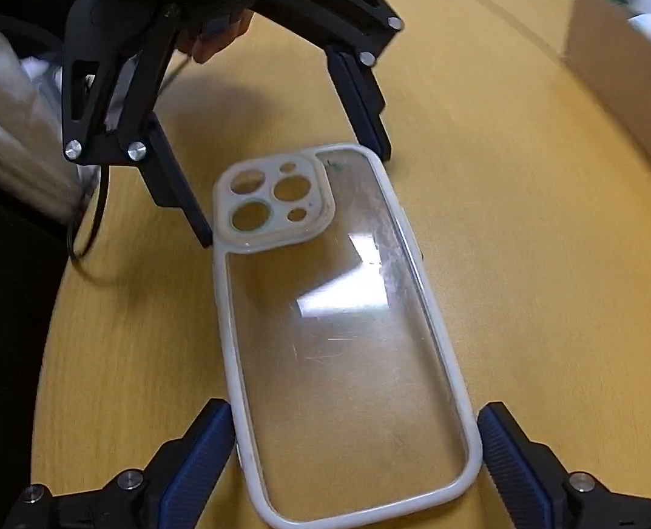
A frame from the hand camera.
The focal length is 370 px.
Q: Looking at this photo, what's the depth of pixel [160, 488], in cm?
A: I'd say 6.5 cm.
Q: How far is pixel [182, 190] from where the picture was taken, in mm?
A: The depth is 131 mm.
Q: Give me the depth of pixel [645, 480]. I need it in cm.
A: Its depth is about 8.9 cm.
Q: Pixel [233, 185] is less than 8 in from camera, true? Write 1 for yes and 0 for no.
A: 1
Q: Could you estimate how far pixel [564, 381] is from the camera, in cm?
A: It's 12.1 cm away.
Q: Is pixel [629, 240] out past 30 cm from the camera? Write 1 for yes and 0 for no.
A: 0
